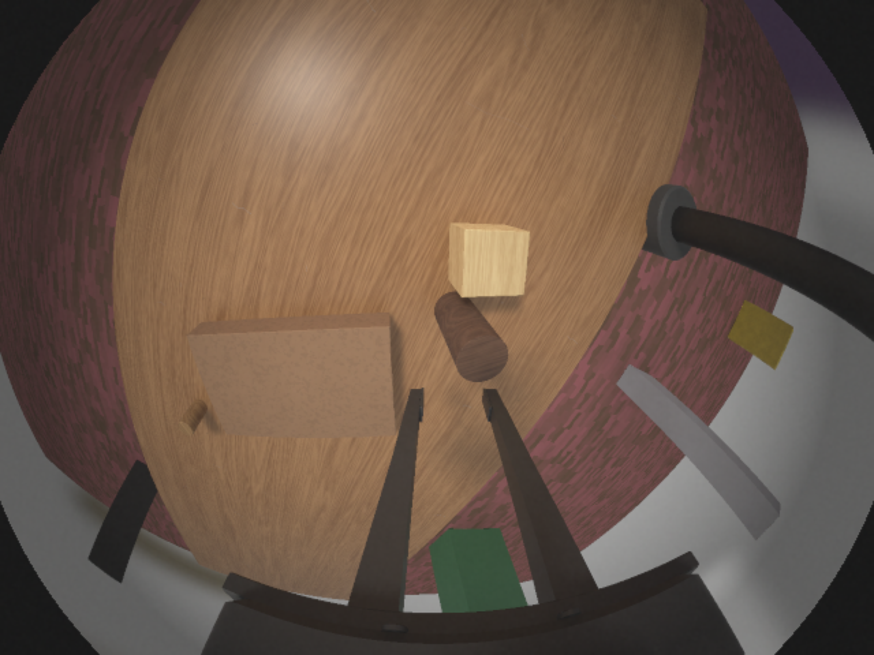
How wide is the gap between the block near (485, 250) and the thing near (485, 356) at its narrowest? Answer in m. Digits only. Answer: 0.011
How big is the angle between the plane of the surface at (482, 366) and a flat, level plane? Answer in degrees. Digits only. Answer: 0
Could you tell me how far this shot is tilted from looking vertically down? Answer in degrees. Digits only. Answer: 27
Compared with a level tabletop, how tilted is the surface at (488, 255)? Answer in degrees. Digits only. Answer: 0
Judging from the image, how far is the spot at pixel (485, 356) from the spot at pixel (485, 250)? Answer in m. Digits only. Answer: 0.071
